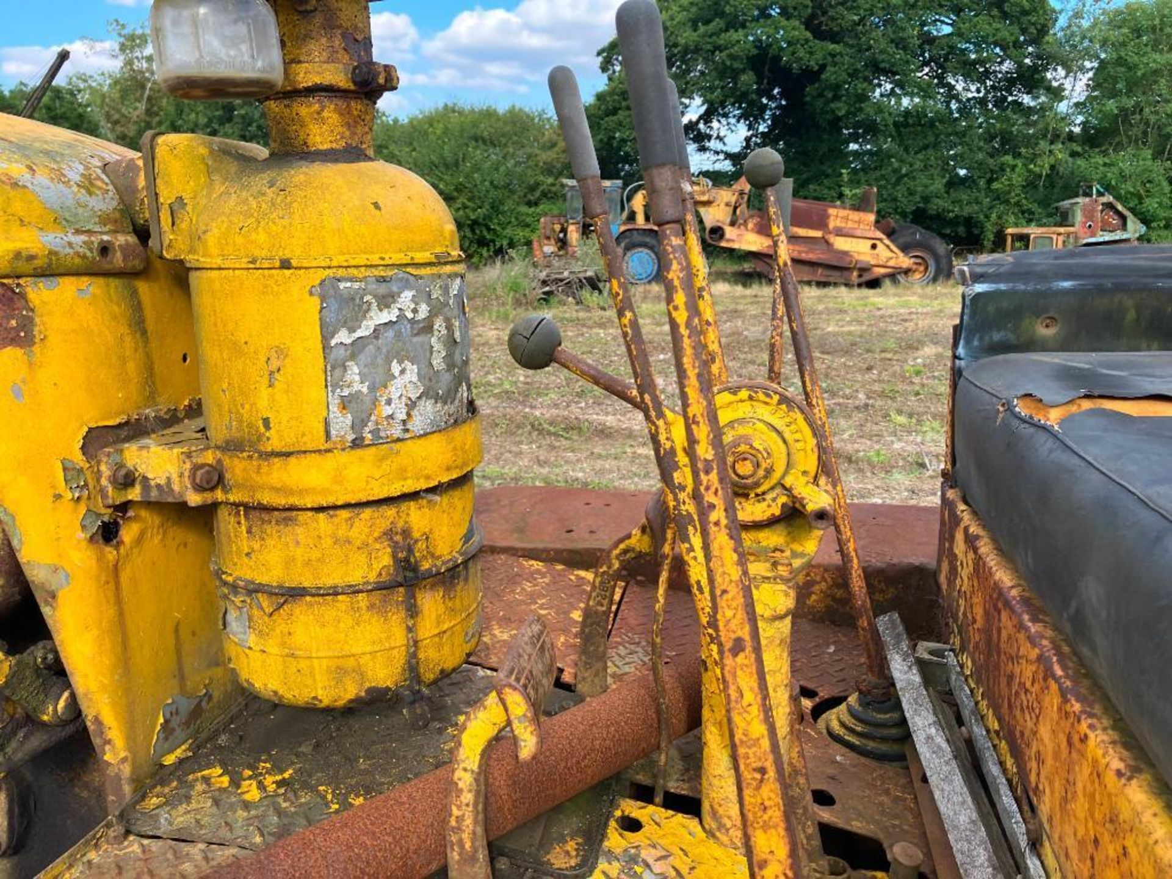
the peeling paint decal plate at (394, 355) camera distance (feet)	5.1
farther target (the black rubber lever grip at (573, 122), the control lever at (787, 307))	control lever
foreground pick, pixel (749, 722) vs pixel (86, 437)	pixel (749, 722)
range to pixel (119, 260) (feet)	5.2
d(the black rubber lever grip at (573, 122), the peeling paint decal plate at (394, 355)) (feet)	1.1
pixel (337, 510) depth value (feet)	5.1
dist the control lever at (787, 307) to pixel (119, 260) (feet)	2.8
